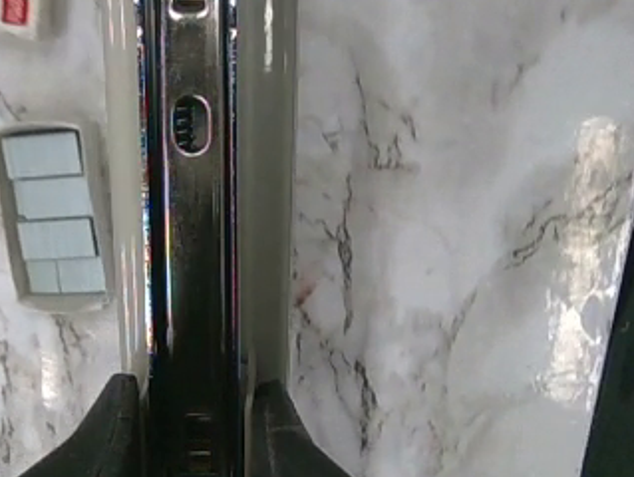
Q1. Distance between the point at (372, 382) and the point at (231, 458) please
[a] 42.9in
[b] 9.5in
[c] 4.4in
[d] 20.1in
A1. c

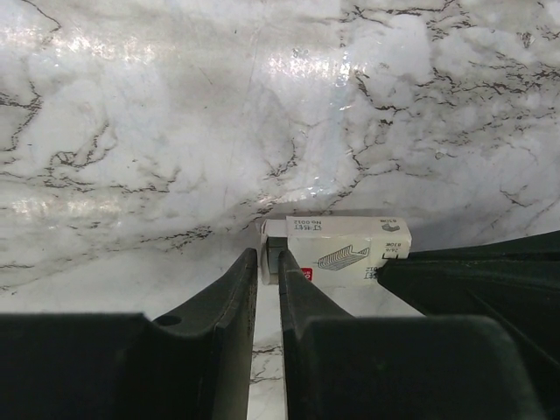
Q2. Distance between the point at (306, 304) and the point at (223, 108) please
[a] 8.0in
[b] 3.7in
A2. b

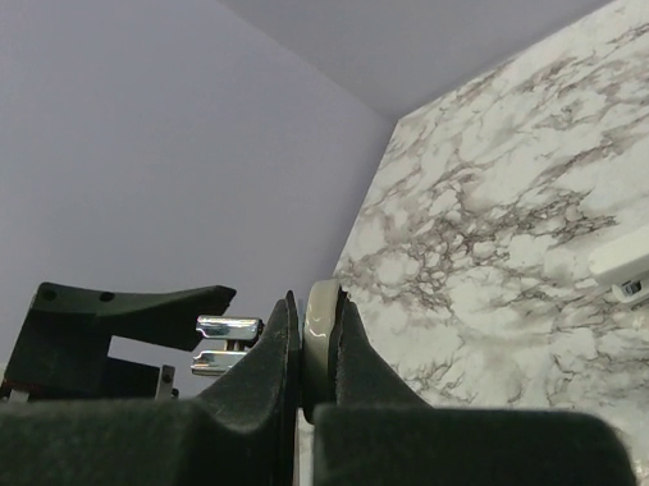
Q3. Distance between the point at (534, 324) and the point at (540, 36) please
[a] 5.2in
[b] 9.7in
[c] 18.0in
A3. c

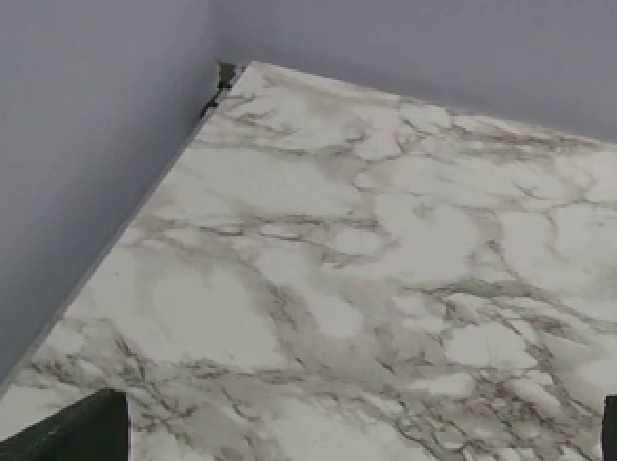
Q4. Distance between the point at (495, 57) and the point at (401, 289) please
[a] 9.4in
[b] 1.2in
[c] 4.7in
[d] 2.4in
A4. a

